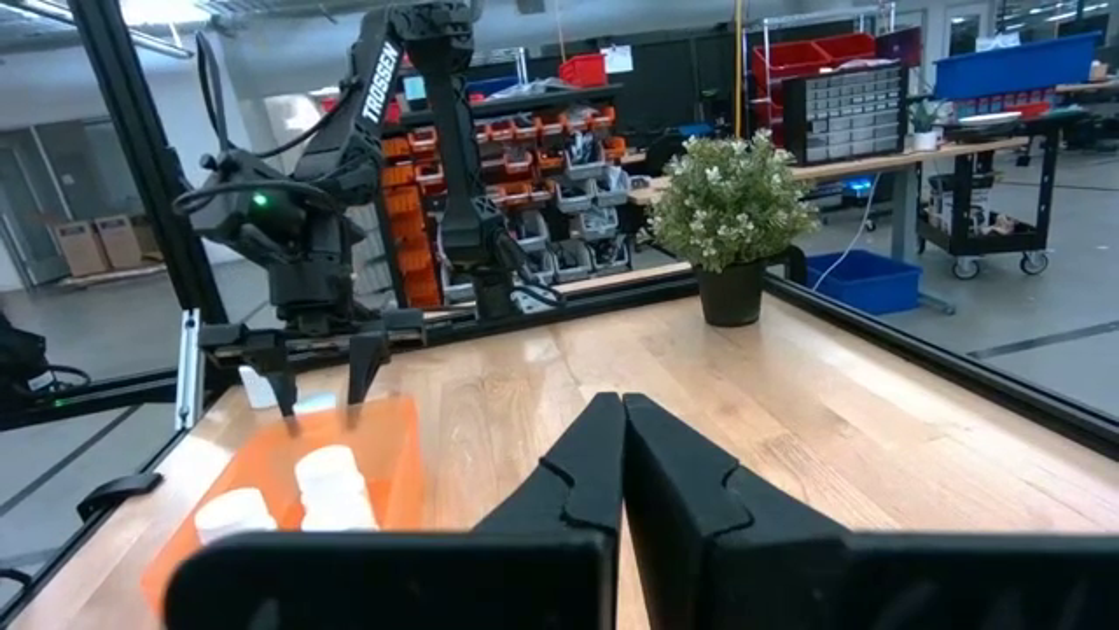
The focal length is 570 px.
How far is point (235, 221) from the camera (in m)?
0.456
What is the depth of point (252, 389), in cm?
66.1
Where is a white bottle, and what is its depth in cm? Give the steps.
Position in the image: (327, 475)
Endpoints: (301, 492), (365, 486)
Apparent size = sqrt((365 - 301)^2 + (492 - 486)^2) = 64 px
Physical size ≈ 4.1 cm
Distance from the camera = focal length * physical size / apparent size = 570 * 4.1 / 64 = 36.5 cm
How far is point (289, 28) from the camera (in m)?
4.638
